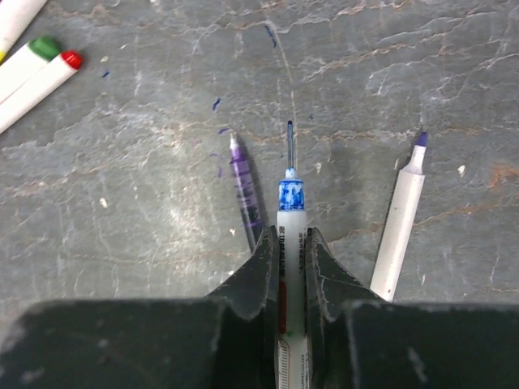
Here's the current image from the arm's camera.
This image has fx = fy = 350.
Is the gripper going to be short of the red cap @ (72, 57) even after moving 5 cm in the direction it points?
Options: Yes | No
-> Yes
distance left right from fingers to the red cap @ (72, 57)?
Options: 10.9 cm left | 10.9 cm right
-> 10.9 cm left
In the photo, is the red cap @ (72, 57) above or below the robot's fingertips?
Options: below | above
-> above
